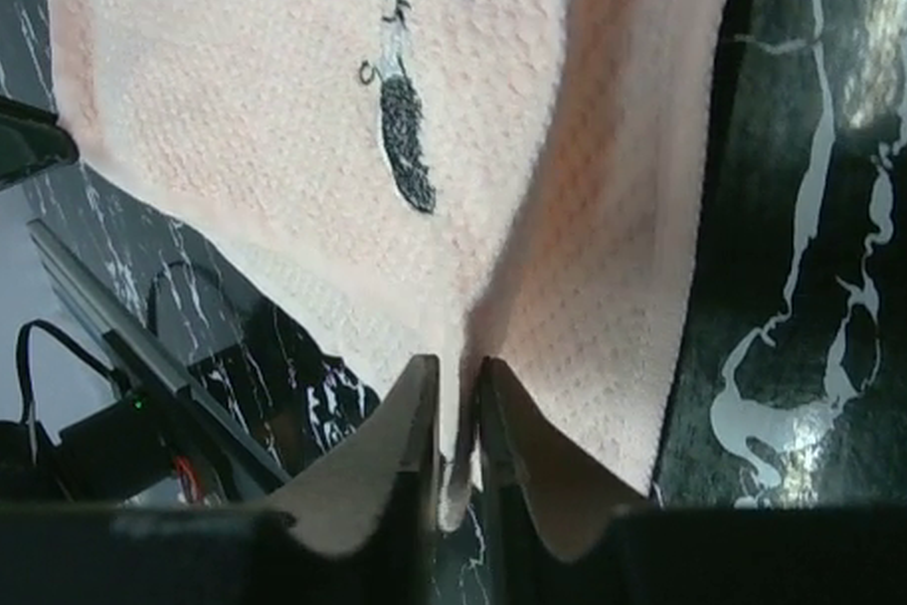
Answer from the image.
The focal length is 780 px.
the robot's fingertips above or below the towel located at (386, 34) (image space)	below
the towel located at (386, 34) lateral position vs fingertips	left: 1.4 cm
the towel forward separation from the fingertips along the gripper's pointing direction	5.4 cm
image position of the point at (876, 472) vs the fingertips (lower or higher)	lower
